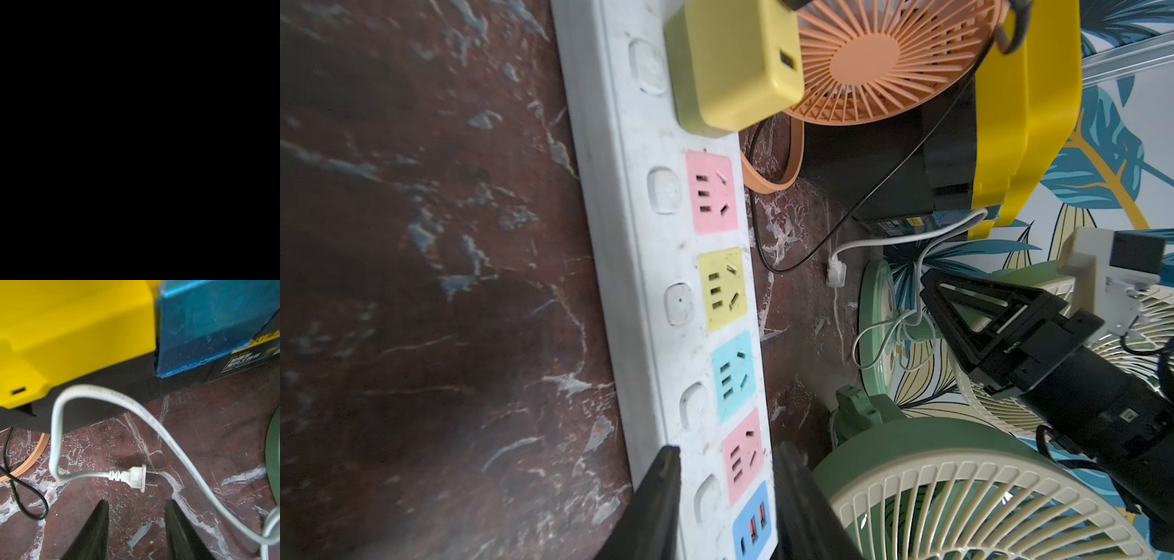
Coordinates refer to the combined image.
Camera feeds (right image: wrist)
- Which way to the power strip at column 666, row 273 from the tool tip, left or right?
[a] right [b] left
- b
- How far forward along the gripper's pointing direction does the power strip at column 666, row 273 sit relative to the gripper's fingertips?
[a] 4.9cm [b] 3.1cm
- a
